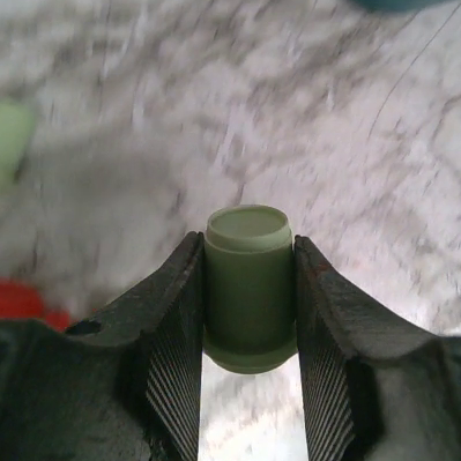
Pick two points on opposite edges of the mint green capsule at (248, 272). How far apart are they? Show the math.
True size ≈ 4.9 cm
Edges: (247, 206), (251, 373)
Size in the image = √((251 − 247)² + (373 − 206)²) = 167 px
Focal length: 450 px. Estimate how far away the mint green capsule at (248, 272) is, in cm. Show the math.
Depth = focal length × true size ÷ size in the image = 450 × 4.9 ÷ 167 = 13.2 cm
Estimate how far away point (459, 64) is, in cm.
29.6
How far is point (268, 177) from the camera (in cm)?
26.6
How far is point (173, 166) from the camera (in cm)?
25.8
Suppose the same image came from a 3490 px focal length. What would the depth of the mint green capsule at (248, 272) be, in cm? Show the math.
Depth = focal length × true size ÷ size in the image = 3490 × 4.9 ÷ 167 = 102.4 cm
